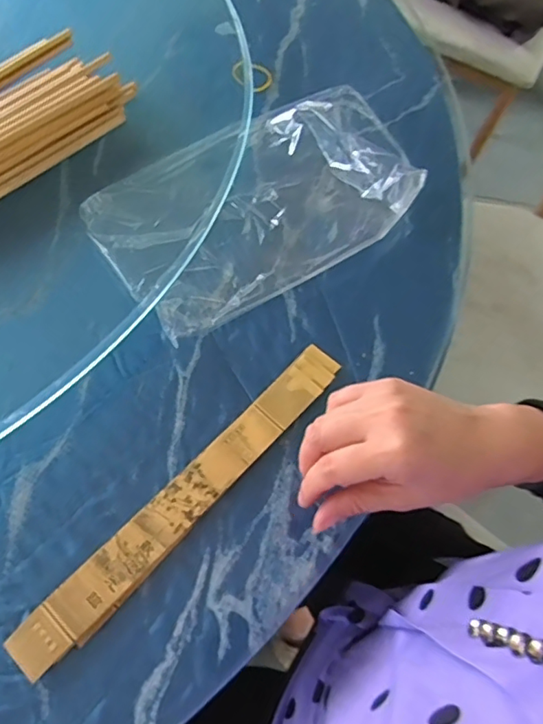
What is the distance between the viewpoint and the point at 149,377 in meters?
0.427

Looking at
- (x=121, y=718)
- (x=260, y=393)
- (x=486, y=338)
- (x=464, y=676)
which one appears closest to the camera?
(x=464, y=676)

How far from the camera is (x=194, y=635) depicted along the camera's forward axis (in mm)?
347

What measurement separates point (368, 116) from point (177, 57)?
0.237 meters

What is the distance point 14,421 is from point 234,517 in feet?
0.528

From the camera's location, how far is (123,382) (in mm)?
422

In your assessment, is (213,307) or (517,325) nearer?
(213,307)

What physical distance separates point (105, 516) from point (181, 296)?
0.182 metres

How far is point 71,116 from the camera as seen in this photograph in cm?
47.9

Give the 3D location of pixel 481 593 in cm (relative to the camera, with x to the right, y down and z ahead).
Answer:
(12.3, 13.5, 31.9)

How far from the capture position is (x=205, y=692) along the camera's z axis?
334 millimetres

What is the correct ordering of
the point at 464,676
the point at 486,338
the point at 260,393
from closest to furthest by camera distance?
the point at 464,676 < the point at 260,393 < the point at 486,338

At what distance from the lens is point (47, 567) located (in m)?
0.357

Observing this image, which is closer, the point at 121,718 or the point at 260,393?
the point at 121,718

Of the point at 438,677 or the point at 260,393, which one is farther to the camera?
the point at 260,393

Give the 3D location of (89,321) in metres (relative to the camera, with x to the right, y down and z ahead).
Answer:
(-0.146, -0.032, 0.438)

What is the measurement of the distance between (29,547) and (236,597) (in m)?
0.141

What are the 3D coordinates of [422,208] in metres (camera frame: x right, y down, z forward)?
(0.145, -0.148, 0.526)

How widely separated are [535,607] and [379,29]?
0.658m

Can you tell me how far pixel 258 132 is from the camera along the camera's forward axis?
1.764 ft

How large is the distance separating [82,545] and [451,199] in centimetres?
45.1

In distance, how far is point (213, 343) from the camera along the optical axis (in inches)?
17.42

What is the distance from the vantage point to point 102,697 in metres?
0.327
